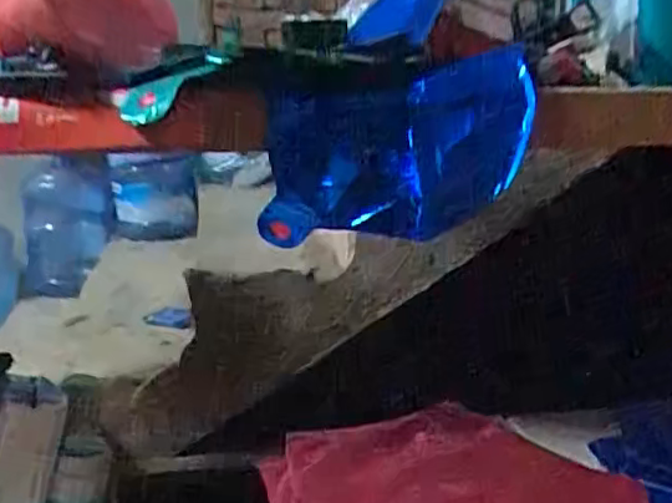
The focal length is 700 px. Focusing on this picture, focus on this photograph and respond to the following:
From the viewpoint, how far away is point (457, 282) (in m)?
1.18

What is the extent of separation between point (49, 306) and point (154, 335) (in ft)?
2.87

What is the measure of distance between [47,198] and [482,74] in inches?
76.40

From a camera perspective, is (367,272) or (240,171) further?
(240,171)

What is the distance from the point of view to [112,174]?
2081 mm

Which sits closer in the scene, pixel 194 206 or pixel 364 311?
pixel 364 311

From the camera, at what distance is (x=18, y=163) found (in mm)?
1868

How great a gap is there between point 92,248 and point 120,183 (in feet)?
0.81

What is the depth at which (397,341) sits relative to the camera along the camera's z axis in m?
1.22

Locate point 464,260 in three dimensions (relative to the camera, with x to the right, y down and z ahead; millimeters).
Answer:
(220, 16, 1202)

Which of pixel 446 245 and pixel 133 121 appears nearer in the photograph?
pixel 133 121

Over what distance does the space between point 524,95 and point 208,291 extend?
79.1 cm

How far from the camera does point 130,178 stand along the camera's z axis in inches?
82.04

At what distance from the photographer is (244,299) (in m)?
1.20

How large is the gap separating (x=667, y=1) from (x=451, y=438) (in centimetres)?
42.9

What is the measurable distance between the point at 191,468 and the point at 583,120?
0.81 m

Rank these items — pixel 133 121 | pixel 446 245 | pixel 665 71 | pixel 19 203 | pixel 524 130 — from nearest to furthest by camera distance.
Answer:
pixel 133 121 < pixel 524 130 < pixel 665 71 < pixel 446 245 < pixel 19 203

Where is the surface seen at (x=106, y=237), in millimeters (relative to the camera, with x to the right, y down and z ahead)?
(-718, -45, 2202)

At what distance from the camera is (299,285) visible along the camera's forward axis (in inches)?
46.35

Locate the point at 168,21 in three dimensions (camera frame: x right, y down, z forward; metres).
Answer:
(-0.148, -0.203, 0.622)

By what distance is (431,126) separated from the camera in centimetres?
54.7

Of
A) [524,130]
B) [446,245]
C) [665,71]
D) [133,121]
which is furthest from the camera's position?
[446,245]

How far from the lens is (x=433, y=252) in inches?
45.24
